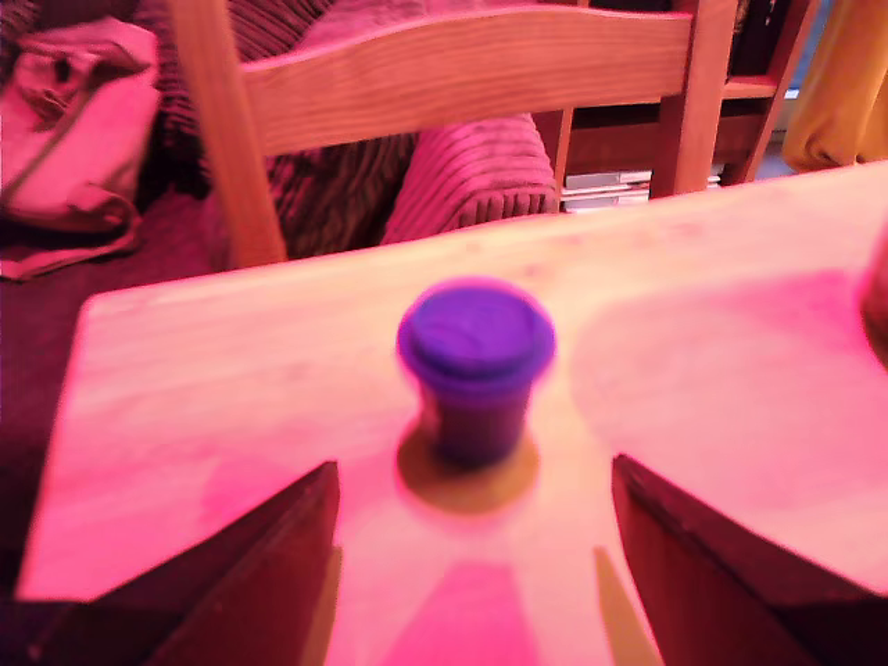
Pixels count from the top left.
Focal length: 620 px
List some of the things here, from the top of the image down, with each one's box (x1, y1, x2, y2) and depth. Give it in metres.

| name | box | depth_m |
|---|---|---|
| yellow curtain | [784, 0, 888, 171] | 1.460 |
| wooden chair | [169, 0, 737, 266] | 0.362 |
| sofa | [0, 0, 558, 592] | 0.585 |
| wooden bookshelf | [534, 0, 820, 187] | 1.130 |
| corduroy cushion | [133, 0, 415, 258] | 0.583 |
| pink bag | [0, 18, 160, 280] | 0.785 |
| corduroy cushion | [383, 114, 558, 243] | 0.520 |
| purple lidded cup | [397, 279, 555, 468] | 0.129 |

